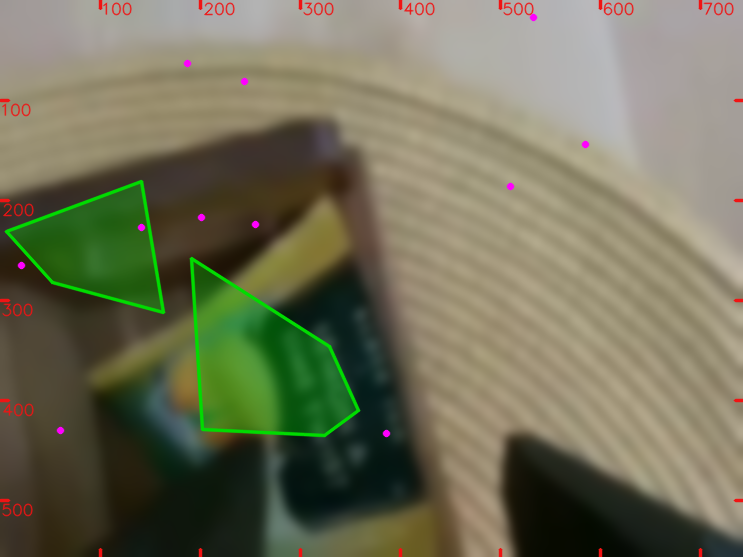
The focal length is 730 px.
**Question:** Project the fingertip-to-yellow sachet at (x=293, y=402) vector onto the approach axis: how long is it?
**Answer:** 22 millimetres.

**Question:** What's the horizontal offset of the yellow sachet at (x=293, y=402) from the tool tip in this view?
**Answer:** 17 millimetres left.

